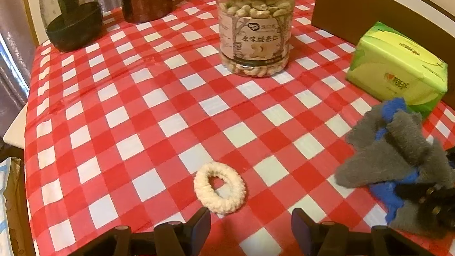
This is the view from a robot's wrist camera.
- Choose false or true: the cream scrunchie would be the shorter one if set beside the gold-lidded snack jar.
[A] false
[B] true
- [B]
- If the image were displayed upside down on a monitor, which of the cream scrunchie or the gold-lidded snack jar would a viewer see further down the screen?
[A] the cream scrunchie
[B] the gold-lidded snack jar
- [B]
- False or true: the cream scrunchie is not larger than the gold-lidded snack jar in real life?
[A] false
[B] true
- [B]
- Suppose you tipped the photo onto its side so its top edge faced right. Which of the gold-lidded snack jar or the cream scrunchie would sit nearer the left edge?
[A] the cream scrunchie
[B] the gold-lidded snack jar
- [A]
